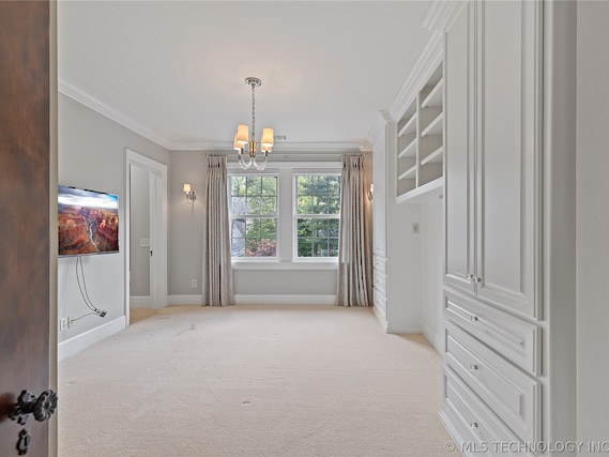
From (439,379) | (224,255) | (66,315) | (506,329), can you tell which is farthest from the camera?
(224,255)

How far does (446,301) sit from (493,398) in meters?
0.63

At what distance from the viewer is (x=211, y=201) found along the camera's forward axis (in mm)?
5251

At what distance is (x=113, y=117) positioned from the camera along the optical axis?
3.89m

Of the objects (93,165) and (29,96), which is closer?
(29,96)

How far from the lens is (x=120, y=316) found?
160 inches

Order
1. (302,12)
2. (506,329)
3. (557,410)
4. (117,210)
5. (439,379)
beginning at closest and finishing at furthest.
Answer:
(557,410)
(506,329)
(302,12)
(439,379)
(117,210)

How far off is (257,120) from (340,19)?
2148 mm

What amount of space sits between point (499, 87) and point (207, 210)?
177 inches

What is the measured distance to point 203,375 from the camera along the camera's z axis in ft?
9.09

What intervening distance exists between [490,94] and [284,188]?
4101 mm

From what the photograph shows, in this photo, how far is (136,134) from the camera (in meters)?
4.40

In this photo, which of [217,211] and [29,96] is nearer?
[29,96]

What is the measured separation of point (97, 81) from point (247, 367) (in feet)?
9.68

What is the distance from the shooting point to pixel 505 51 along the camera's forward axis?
1.40 meters

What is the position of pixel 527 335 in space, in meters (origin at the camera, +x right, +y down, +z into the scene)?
(0.85, 0.41, 1.27)

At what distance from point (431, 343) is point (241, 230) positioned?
3.32 m

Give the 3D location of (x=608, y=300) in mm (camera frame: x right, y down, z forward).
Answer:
(729, 172, 800)

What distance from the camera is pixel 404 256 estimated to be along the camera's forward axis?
3.89 metres

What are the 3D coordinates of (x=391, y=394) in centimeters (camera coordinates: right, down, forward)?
(63, 120, 243)

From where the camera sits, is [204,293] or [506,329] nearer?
[506,329]

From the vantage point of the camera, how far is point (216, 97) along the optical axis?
3.50 m

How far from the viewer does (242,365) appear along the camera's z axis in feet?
9.70
